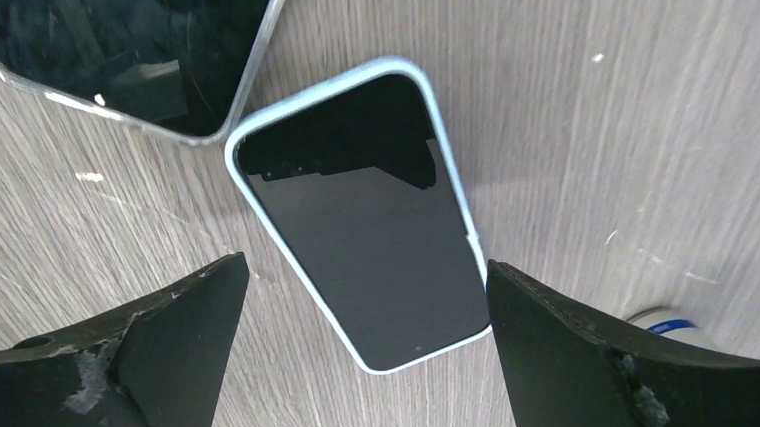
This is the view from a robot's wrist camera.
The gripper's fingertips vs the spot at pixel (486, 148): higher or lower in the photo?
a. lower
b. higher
a.
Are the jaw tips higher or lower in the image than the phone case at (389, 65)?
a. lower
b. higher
a.
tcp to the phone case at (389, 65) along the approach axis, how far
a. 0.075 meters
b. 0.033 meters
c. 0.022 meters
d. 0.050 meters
d.
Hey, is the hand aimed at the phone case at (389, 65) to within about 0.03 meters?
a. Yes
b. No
b.
